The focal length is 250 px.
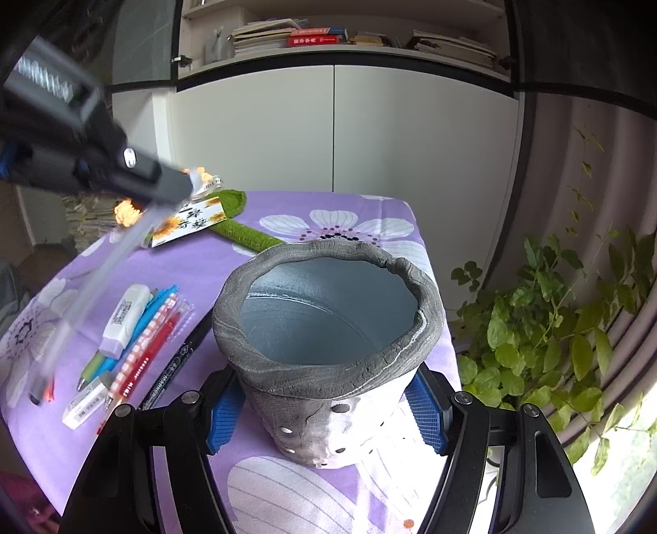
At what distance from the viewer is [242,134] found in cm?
61.0

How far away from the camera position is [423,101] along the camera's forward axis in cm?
49.3

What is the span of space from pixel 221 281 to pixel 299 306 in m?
0.170

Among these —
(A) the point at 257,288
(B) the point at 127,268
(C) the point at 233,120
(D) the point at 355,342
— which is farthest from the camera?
(C) the point at 233,120

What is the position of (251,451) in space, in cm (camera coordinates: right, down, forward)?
(-4.2, 9.6, 11.6)

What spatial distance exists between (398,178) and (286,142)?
32.5 centimetres

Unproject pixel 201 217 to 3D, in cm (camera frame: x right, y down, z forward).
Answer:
(-17.4, -9.0, 31.7)

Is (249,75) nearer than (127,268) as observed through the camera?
No

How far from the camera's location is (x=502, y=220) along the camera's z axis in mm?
638

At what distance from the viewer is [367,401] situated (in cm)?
6.2

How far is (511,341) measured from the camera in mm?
319

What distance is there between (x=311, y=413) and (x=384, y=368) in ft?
0.076

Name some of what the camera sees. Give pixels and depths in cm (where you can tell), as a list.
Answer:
- worktop [197,263]: 27.6 cm
- leafy green plant [554,336]

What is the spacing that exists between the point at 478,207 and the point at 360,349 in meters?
0.722

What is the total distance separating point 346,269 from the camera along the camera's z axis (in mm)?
102

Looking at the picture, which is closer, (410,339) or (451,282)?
(410,339)

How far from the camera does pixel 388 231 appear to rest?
33.8 centimetres

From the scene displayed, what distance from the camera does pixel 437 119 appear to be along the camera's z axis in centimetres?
51.4
